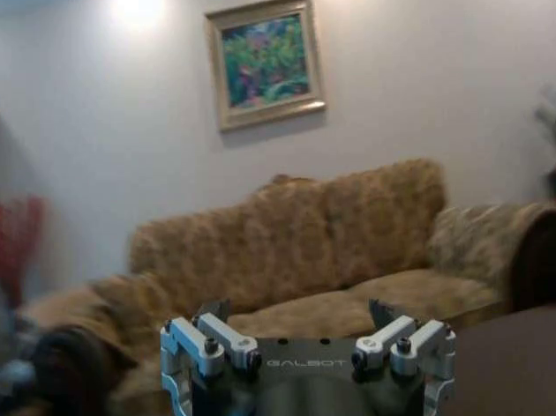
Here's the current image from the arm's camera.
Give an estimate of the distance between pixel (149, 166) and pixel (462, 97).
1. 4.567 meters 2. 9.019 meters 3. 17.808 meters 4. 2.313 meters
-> 4
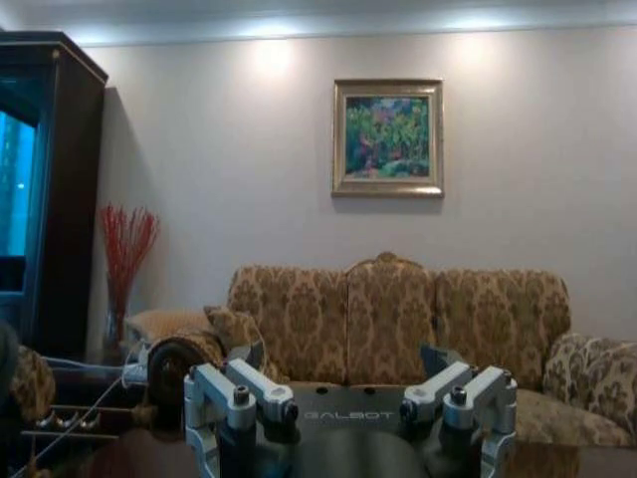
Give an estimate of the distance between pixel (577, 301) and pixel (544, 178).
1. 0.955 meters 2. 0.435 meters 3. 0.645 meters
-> 3
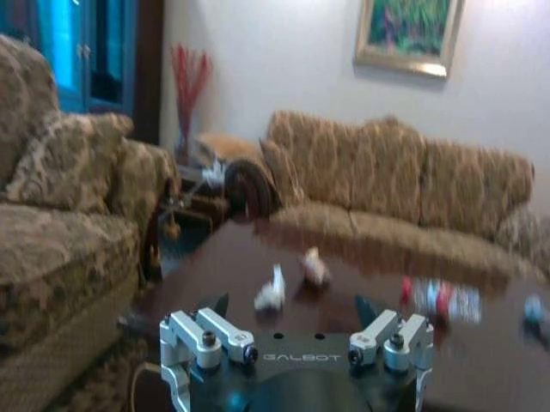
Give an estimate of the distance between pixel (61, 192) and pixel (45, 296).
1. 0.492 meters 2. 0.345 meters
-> 1
